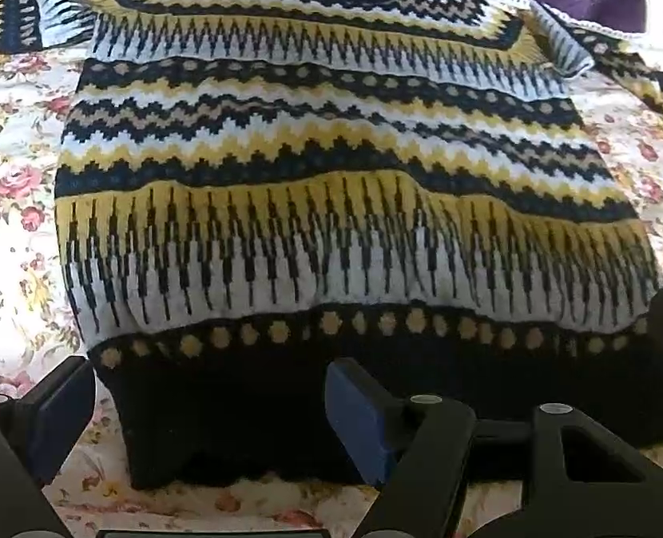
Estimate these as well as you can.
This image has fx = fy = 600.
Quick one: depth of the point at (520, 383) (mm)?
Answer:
About 301 mm.
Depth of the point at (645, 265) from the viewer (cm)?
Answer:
About 34.1 cm.
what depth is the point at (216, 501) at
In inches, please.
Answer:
About 9.9 in.
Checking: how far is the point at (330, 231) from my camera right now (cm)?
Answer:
About 31.8 cm.
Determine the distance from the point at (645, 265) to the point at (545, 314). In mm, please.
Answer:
About 89 mm.
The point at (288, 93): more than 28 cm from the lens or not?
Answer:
Yes.
